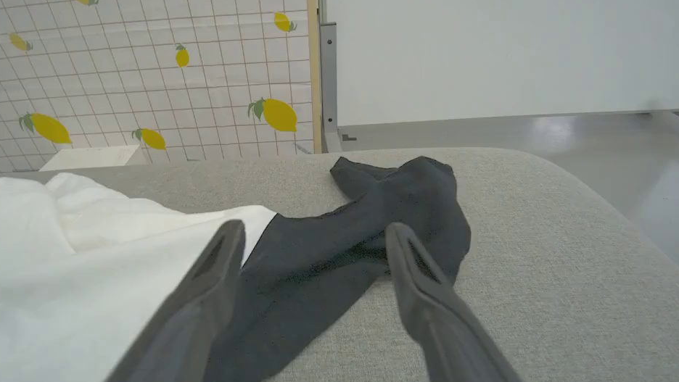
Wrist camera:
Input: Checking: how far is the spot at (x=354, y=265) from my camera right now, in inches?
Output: 9.8in
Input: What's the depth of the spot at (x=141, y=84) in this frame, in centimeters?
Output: 79.9cm
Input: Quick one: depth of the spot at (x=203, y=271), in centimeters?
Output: 8.3cm
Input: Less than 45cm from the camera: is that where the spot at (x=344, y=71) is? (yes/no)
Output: no
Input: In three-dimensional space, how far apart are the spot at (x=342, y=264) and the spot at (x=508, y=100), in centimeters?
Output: 104.9cm
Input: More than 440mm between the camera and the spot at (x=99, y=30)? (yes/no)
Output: yes
